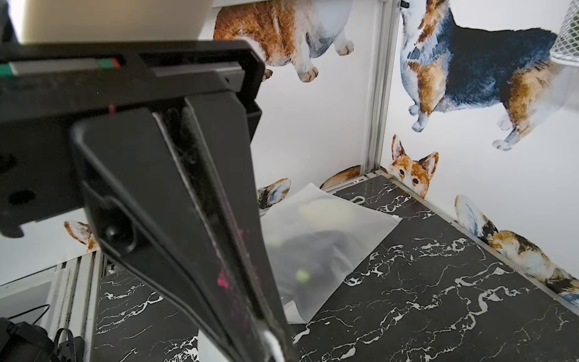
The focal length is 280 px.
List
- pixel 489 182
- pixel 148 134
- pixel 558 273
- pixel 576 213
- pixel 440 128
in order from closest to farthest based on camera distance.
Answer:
pixel 148 134
pixel 576 213
pixel 558 273
pixel 489 182
pixel 440 128

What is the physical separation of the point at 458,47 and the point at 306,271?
18.45 inches

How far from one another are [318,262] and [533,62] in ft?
1.426

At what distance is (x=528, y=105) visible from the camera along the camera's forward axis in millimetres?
461

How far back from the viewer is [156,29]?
3.94 inches

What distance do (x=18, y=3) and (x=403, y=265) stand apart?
0.555 metres

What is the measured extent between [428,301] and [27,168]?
0.520m

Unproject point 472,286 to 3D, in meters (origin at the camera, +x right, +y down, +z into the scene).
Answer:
(0.311, 0.169, 0.469)

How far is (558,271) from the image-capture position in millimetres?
461

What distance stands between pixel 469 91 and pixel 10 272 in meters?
0.969

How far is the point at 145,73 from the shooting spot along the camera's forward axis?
0.087m

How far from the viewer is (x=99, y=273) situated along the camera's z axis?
56.3 cm

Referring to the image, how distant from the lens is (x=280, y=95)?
0.644m

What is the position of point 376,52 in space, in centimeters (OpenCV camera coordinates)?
(20.0, -27.2, 69.3)

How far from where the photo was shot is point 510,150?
19.62 inches

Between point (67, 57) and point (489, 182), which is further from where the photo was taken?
point (489, 182)

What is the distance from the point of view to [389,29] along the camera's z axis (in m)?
0.664

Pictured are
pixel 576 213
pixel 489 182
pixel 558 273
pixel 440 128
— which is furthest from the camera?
pixel 440 128

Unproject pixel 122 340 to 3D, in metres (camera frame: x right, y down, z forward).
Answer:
(-0.275, 0.246, 0.439)

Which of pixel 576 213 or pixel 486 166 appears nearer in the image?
pixel 576 213

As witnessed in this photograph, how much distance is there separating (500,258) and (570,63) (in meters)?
0.361

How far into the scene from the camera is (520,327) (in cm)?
40.6

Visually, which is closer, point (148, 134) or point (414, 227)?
point (148, 134)
